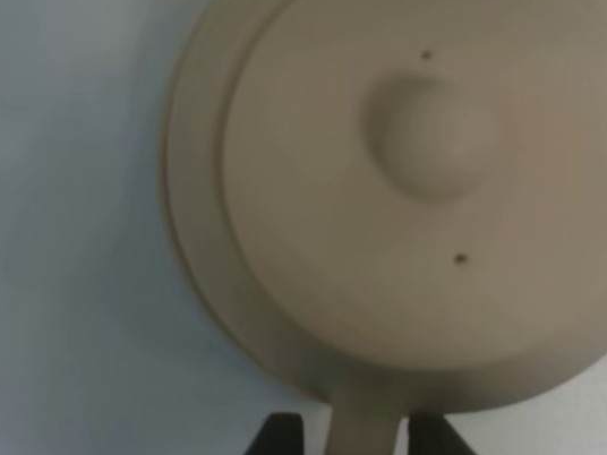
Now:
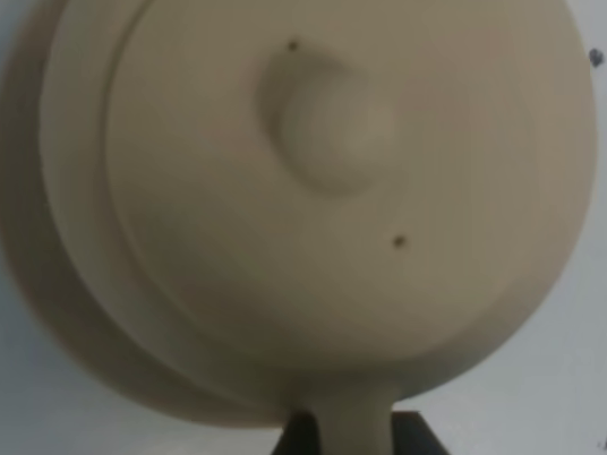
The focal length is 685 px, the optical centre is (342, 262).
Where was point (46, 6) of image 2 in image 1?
[172, 57]
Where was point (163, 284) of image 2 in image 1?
[325, 275]
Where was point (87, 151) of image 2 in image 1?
[234, 173]
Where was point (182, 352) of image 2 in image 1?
[357, 333]
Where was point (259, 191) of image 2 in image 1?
[390, 168]
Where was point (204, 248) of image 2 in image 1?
[353, 233]
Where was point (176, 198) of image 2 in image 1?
[317, 195]
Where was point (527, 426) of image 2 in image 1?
out of view
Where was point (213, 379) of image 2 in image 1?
[391, 353]
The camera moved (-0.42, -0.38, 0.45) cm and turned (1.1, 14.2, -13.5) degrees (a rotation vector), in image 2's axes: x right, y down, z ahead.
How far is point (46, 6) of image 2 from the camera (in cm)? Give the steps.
In image 1: (172, 57)
Lens distortion: small
With the camera's turn undone = (172, 57) rotated by (-1.1, -14.2, 13.5) degrees = (38, -4)
Disparity in y = -4 - 6 = -10 px
Pixels from centre = -4 - 262 = -266 px
Depth = (focal length · move down - pixels from centre · move ahead) / disparity = (685 · (-0.38) - (-266) · 0.45) / (-10) = (-260.3 - (-119.7)) / (-10) = -140.6 / (-10) = 14.1 cm
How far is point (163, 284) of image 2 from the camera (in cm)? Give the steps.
In image 1: (325, 275)
Lens distortion: small
With the camera's turn undone = (325, 275) rotated by (-1.1, -14.2, 13.5) degrees = (148, 264)
Disparity in y = 264 - 284 = -20 px
Pixels from centre = 264 - 262 = 2 px
Depth = (focal length · move down - pixels from centre · move ahead) / disparity = (685 · (-0.38) - 2 · 0.45) / (-20) = (-260.3 - 0.9) / (-20) = -261.2 / (-20) = 13.1 cm
